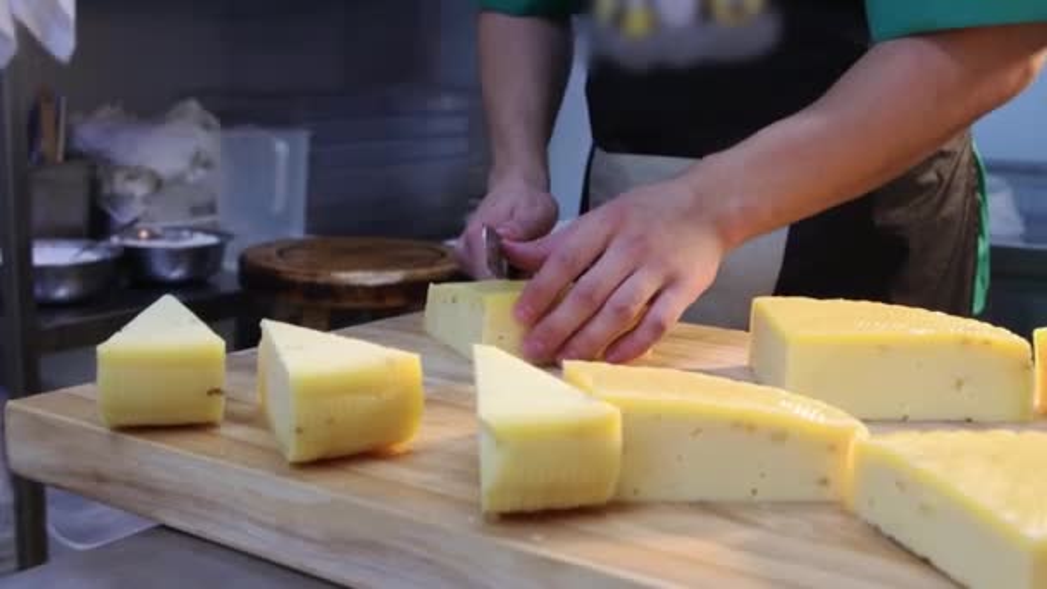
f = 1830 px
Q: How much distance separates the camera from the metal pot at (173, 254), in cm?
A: It's roughly 297.0 centimetres from the lens.
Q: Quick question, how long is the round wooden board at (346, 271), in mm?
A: Maybe 339 millimetres.
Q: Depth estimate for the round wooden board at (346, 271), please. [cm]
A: 280.2 centimetres, roughly.
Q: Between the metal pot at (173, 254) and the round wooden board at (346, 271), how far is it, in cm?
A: That's roughly 34.4 centimetres.
